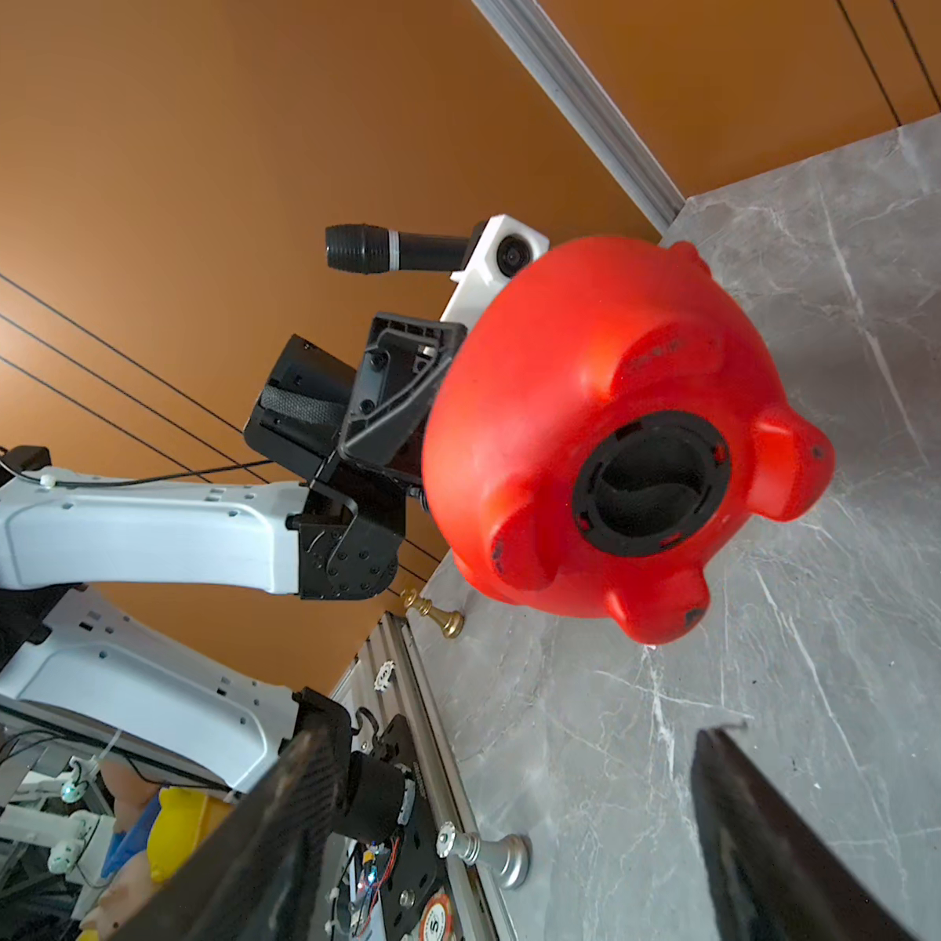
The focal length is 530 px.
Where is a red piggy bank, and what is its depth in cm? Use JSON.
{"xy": [614, 433], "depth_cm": 12.9}
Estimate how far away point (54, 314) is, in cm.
60.0
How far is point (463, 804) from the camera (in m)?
0.457
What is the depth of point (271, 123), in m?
0.630
